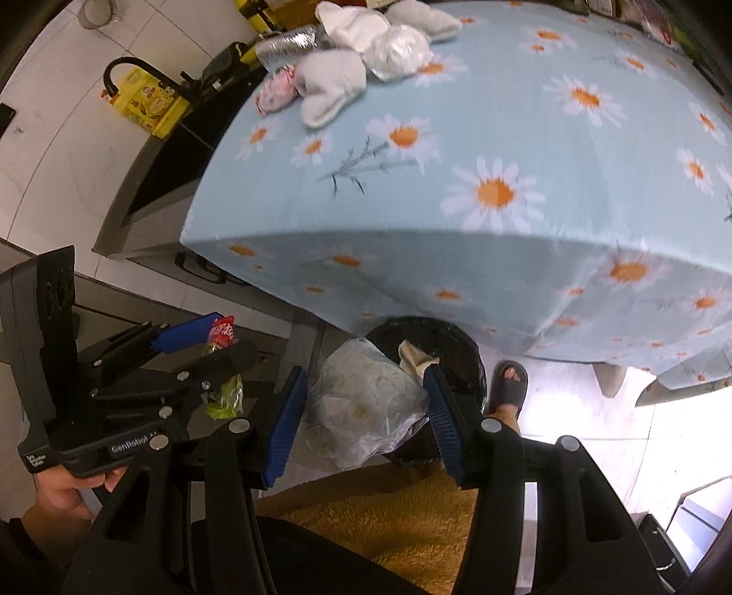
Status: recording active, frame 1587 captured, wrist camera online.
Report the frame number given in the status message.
Frame 1587
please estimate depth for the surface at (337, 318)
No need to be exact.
52 cm
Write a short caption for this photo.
A gripper holds a crumpled clear plastic bundle over a black-lined bin beside a table with a floral cloth.
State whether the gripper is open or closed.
The gripper is partly open, with its jaws apart around a clear plastic bundle.
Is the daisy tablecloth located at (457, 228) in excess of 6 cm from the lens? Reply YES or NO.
YES
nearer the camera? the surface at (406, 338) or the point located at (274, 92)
The point located at (274, 92)
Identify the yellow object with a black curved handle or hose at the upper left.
It is a yellow plastic container with a printed label, standing near a dark countertop.
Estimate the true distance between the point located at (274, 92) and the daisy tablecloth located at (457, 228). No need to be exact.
24 cm
